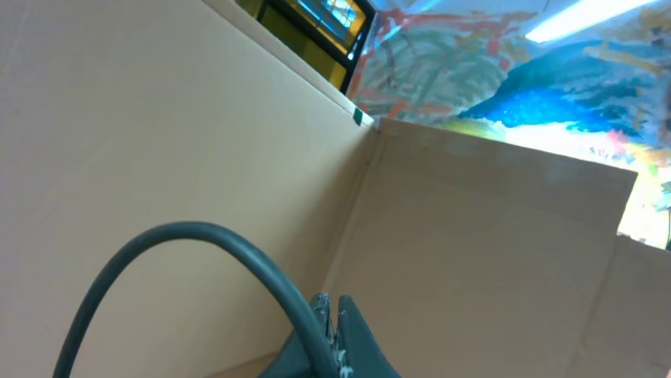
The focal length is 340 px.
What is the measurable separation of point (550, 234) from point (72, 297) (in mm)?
898

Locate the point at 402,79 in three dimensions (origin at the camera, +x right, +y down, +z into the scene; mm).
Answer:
(471, -800, 2457)

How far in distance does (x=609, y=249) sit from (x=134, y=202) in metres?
0.883

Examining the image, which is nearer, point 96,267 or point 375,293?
point 96,267

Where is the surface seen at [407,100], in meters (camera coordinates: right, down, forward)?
(0.498, -0.634, 2.405)

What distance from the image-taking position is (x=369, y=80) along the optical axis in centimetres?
264.5

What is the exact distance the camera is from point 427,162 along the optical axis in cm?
92.3

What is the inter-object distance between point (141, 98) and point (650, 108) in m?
2.041

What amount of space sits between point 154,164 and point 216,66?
187 mm

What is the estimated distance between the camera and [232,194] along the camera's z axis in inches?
26.49

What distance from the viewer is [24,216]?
42.6cm

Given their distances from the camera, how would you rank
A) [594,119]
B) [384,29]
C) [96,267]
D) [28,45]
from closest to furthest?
[28,45]
[96,267]
[594,119]
[384,29]

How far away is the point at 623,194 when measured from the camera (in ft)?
2.216

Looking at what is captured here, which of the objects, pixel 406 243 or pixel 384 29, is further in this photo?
pixel 384 29

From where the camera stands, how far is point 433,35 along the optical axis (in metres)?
2.344

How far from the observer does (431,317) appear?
0.872 metres

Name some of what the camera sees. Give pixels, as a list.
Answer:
- thin black cable [154, 235]

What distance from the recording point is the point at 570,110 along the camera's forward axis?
1.744 meters
